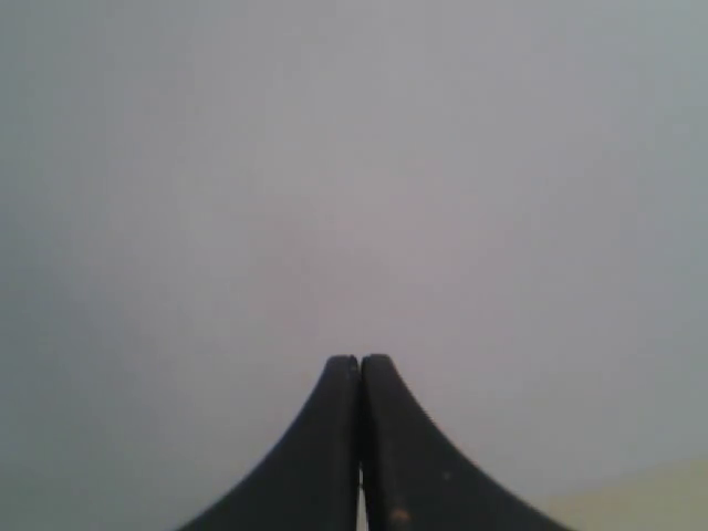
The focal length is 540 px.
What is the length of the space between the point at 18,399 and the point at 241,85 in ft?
1.37

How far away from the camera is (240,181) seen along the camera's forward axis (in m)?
0.51

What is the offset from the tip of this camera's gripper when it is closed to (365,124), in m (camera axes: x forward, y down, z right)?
(0.374, -0.141, 0.010)

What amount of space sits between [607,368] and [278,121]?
42.0 cm

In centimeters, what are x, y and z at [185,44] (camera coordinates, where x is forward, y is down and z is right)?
(47.8, -17.3, -14.6)

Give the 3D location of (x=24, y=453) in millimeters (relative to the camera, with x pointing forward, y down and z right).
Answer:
(616, 235, -367)

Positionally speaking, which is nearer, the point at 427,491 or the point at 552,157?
the point at 427,491

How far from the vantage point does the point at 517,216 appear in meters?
0.52

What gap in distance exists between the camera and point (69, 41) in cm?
47.8

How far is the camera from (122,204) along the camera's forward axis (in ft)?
1.71

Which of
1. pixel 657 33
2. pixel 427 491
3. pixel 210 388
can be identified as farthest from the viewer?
pixel 210 388

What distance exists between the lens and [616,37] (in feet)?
1.54

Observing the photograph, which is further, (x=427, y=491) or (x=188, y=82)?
(x=188, y=82)

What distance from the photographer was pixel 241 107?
1.618ft

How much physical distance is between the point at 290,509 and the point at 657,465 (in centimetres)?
68.1

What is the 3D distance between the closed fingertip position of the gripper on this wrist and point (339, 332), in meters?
0.45

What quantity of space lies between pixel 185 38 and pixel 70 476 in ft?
1.63

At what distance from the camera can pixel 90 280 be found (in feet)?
1.79

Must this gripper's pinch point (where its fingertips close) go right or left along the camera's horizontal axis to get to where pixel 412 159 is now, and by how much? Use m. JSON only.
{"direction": "right", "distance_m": 0.053}

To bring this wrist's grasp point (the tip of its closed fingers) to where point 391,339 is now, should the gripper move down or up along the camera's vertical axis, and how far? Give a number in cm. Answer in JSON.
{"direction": "down", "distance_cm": 6.6}

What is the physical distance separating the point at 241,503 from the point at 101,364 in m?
0.57

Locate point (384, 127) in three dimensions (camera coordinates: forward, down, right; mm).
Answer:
(494, -105, 29)

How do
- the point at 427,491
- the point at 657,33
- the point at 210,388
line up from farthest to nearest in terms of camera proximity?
the point at 210,388, the point at 657,33, the point at 427,491

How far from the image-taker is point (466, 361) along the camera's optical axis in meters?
0.57

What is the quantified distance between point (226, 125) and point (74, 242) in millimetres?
191

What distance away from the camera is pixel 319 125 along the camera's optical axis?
495mm

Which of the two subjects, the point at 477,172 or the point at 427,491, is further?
the point at 477,172
